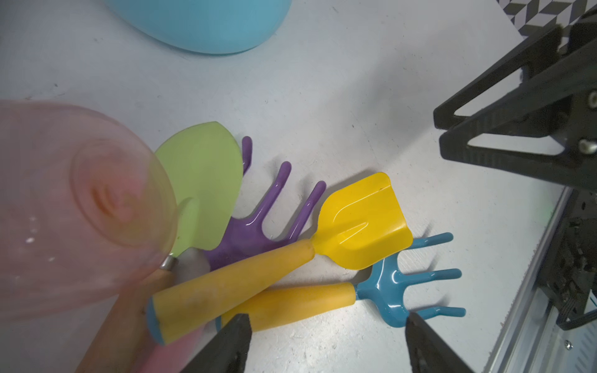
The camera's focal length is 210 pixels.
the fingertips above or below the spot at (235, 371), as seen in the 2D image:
above
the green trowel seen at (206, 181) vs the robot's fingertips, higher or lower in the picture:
higher
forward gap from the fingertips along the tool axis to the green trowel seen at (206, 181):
8 cm
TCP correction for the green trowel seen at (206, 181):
8 cm left, 2 cm up
